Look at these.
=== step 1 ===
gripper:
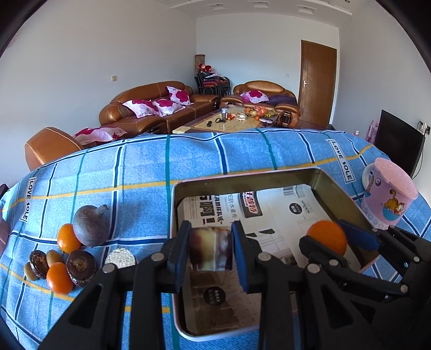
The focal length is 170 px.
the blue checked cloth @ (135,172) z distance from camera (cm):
21
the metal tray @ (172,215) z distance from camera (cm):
14
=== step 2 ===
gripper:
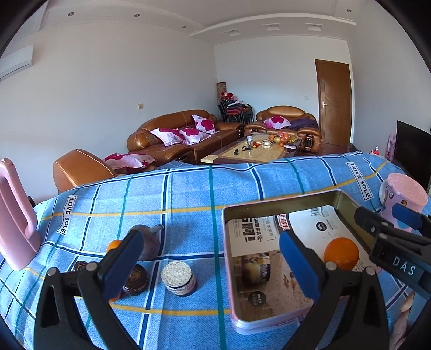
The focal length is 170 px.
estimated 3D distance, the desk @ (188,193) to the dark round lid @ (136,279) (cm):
15
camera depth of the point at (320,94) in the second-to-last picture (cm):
281
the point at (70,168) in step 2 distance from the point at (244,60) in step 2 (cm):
429
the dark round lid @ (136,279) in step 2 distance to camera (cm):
15
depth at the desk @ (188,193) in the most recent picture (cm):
26
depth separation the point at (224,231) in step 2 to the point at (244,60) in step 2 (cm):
308
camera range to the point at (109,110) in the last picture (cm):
184
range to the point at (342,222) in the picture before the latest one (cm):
12
